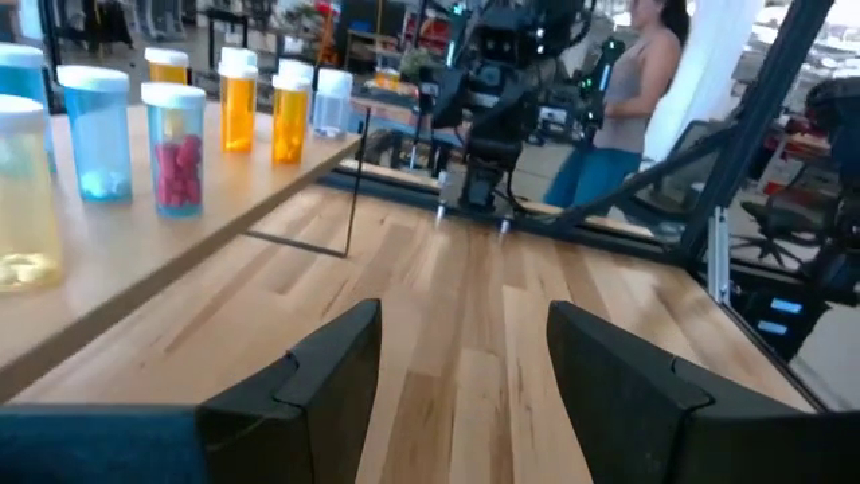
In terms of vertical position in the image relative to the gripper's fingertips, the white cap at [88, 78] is further up.
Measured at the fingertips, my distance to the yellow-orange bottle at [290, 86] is 27.4 cm.
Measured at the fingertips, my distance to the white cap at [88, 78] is 21.7 cm.
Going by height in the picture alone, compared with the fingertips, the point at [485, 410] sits lower.
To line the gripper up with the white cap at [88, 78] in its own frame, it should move 17.1 cm to the left and 6.0 cm up.
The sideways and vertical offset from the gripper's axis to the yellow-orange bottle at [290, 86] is 11.5 cm to the left and 5.6 cm up.
